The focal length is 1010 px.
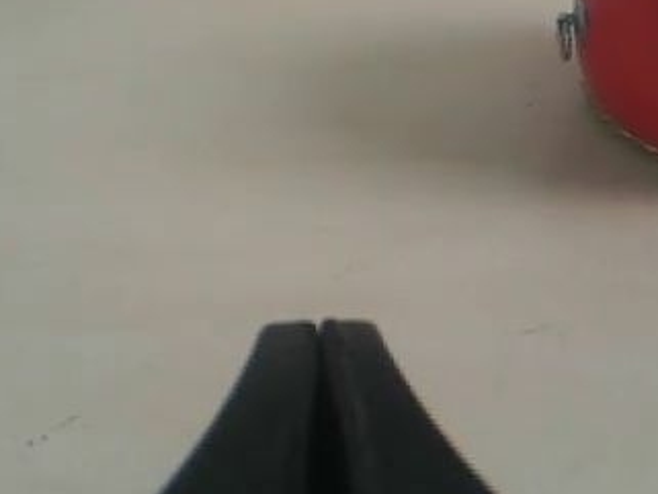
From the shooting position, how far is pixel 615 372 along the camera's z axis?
34.5 cm

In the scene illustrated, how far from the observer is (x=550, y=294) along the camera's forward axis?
0.372m

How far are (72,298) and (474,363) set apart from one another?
0.487 ft

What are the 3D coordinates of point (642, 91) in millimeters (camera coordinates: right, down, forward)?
(124, -62, 399)

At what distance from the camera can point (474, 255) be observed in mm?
388

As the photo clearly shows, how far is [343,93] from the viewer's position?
47.5 cm

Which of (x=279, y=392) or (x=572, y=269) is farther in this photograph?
(x=572, y=269)

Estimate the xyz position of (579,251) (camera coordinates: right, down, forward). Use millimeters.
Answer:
(95, 1, 388)

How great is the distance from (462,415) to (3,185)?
0.221 m

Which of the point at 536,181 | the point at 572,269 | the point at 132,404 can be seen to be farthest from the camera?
the point at 536,181

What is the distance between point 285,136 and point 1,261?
13.3 cm

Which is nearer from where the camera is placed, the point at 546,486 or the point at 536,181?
the point at 546,486

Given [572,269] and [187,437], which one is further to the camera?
[572,269]

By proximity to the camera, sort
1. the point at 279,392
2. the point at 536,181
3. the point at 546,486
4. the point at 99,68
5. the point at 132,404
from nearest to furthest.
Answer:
the point at 279,392, the point at 546,486, the point at 132,404, the point at 536,181, the point at 99,68

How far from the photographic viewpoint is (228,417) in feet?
0.311

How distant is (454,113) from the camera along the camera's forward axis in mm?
458

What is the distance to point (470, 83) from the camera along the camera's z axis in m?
0.477

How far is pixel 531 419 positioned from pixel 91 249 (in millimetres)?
179

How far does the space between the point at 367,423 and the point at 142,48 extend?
447 mm

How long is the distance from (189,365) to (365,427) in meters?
0.266

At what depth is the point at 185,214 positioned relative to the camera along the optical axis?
0.412m

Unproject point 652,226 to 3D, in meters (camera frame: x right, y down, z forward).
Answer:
(0.125, -0.008, 0.397)

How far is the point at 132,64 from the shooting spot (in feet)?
1.643
